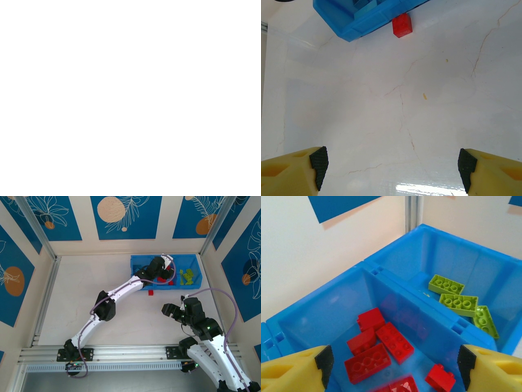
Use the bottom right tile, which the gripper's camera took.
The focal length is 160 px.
How far must the arm move sideways so the gripper is aligned with the red legos at (395, 342)? In mm, please. No need to be exact.
right: 3 millimeters
Which is closer to the end-of-arm tool, the blue tray at (395, 306) or the green legos at (456, 300)?
the blue tray
Is the red legos at (395, 342) still farther away than 90 millimeters along the line the tool tip is pointing? True or false?
true
